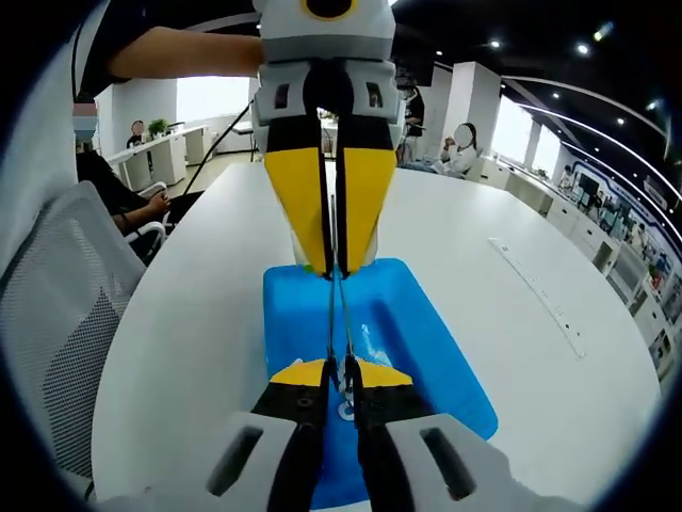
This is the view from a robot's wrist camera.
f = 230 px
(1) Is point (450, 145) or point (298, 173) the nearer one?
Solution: That would be point (298, 173).
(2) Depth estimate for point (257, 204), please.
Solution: About 380 mm.
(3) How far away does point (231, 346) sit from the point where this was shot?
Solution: Close to 167 mm.
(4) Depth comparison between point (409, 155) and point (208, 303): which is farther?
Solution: point (409, 155)
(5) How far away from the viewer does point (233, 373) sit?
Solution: It's 147 mm away.
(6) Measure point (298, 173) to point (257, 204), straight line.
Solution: roughly 341 mm
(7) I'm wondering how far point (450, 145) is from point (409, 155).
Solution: Looks like 449 mm.
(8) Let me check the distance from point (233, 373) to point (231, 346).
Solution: approx 27 mm
